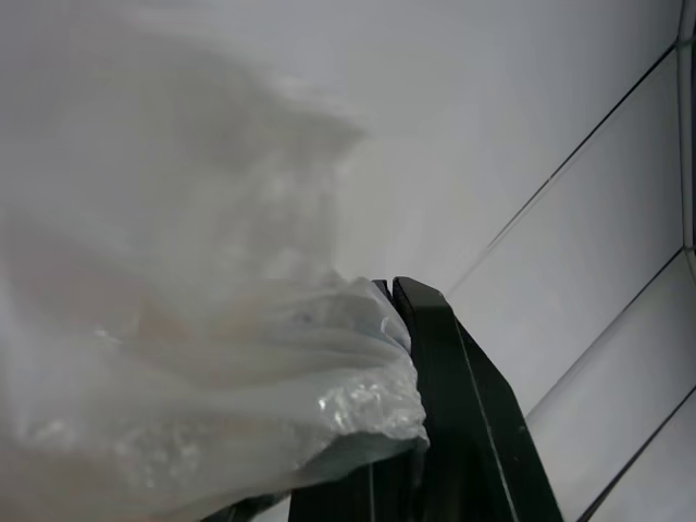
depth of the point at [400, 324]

0.07 metres

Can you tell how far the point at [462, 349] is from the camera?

0.07 metres

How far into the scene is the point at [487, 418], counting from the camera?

0.06 metres

